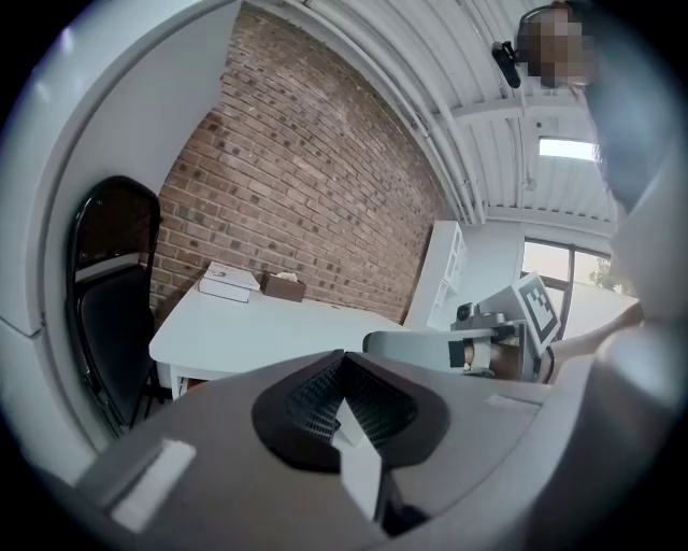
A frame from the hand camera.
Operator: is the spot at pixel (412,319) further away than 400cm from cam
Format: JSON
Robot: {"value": false}
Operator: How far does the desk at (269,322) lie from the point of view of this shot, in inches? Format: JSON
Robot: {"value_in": 19.9}
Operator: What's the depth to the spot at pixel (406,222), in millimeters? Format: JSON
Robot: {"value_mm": 1358}
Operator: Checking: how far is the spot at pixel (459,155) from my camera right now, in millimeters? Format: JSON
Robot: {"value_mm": 1477}
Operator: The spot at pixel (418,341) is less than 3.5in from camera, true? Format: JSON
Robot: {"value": false}
